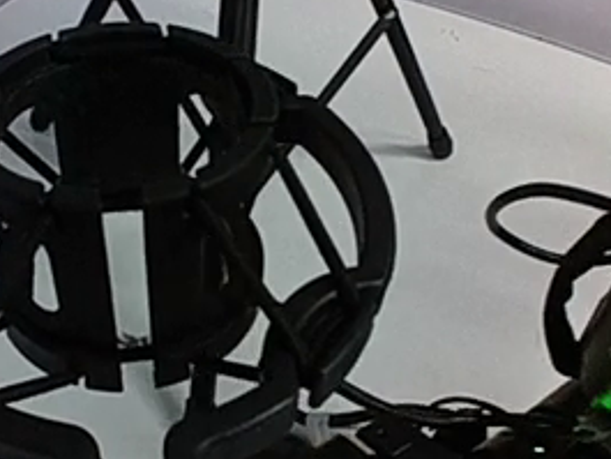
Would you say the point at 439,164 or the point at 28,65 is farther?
the point at 439,164

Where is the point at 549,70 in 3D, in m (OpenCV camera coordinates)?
(0.235, -0.150, 0.717)

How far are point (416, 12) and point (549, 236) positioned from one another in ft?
1.049

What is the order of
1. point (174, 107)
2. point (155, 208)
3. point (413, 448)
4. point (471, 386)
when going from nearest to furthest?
point (155, 208) → point (174, 107) → point (413, 448) → point (471, 386)

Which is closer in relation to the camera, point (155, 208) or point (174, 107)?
point (155, 208)

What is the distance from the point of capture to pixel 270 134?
0.127 m

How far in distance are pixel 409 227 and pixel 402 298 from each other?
67mm

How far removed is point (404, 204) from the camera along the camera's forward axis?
1.837 feet

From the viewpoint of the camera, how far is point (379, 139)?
23.92 inches

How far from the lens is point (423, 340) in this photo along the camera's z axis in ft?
1.549

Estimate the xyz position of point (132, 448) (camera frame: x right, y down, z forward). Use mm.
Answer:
(-88, 114, 390)

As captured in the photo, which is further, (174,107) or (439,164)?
(439,164)

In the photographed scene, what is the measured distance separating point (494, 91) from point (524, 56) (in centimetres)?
7.8

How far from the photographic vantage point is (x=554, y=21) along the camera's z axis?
2.590 ft

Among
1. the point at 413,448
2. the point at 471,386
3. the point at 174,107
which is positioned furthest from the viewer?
the point at 471,386

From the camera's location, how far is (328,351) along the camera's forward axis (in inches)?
4.50

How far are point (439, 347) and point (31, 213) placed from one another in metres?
0.382

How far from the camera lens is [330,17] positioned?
29.32 inches

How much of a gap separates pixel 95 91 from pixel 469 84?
0.584 metres

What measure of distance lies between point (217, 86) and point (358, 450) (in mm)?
128

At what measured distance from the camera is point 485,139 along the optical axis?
2.053ft

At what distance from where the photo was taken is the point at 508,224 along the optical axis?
554mm

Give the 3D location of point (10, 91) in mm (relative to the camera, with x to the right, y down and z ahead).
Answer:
(-52, -25, 131)
